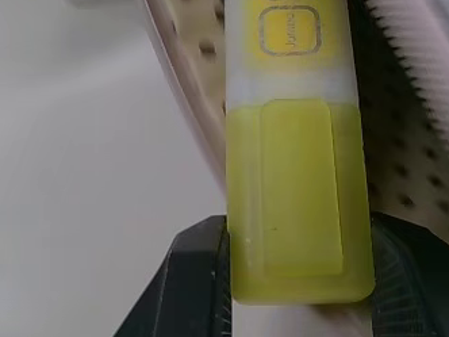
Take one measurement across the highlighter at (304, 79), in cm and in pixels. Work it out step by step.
Physical size ≈ 2.3 cm
Edges: (226, 85), (356, 76)
Apparent size = √((356 − 226)² + (85 − 76)²) = 130 px
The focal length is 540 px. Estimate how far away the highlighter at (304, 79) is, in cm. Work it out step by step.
Depth = focal length × physical size / apparent size = 540 × 2.3 / 130 = 9.6 cm
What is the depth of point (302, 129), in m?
0.093
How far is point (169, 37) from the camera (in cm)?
11.2
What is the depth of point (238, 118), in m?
0.095
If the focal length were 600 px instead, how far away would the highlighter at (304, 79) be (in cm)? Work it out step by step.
Depth = focal length × physical size / apparent size = 600 × 2.3 / 130 = 10.6 cm
